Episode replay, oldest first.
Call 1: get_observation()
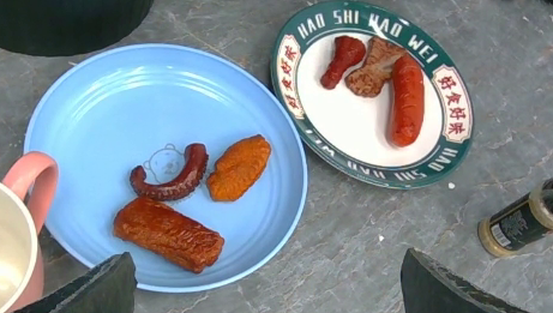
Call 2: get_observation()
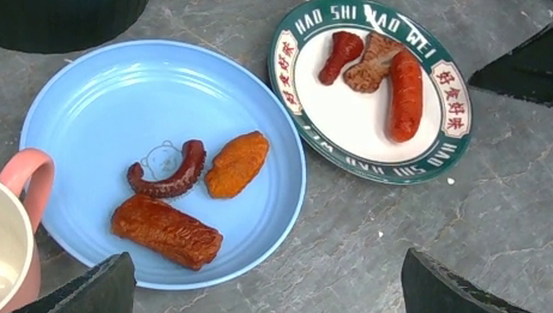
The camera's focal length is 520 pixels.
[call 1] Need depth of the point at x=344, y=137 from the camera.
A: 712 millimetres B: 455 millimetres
B
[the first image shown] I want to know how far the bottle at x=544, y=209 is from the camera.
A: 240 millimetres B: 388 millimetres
B
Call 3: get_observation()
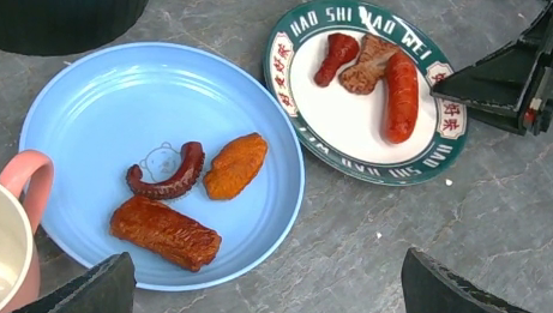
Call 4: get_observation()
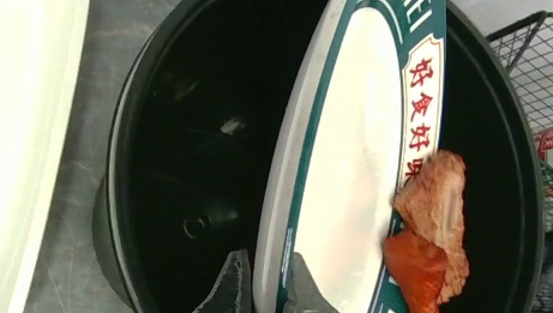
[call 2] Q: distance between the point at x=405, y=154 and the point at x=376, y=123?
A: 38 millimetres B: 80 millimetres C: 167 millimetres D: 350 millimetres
A
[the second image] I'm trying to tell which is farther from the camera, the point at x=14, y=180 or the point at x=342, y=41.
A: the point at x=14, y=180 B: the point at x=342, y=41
B
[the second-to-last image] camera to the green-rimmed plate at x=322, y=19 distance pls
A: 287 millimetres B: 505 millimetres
B
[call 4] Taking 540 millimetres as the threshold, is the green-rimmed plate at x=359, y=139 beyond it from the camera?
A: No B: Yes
A
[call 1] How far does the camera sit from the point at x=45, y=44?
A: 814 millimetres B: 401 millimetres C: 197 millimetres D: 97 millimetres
B
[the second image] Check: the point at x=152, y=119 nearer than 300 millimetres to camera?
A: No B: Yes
A
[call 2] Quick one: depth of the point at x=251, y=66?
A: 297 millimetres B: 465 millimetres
B
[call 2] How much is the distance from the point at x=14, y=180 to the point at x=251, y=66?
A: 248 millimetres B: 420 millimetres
A
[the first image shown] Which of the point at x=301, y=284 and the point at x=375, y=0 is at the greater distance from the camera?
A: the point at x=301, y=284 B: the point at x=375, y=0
B
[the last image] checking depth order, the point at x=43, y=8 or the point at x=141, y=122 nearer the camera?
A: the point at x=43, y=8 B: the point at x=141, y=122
B
